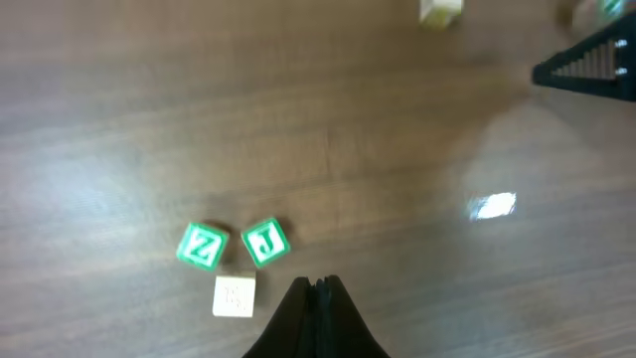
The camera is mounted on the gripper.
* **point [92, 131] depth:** 0.26 m
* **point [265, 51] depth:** 0.29 m
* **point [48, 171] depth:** 0.25 m
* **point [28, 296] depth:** 0.25 m
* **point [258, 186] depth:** 0.28 m
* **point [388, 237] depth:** 0.30 m
